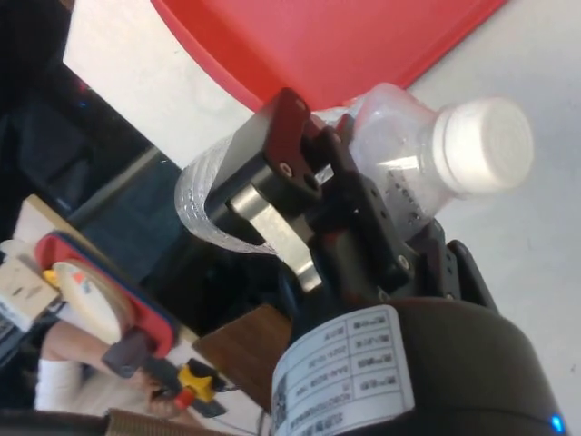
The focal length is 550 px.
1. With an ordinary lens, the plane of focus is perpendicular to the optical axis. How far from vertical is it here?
34 deg
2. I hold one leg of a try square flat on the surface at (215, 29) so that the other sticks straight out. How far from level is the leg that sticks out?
25 deg
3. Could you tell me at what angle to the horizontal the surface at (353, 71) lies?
3 deg
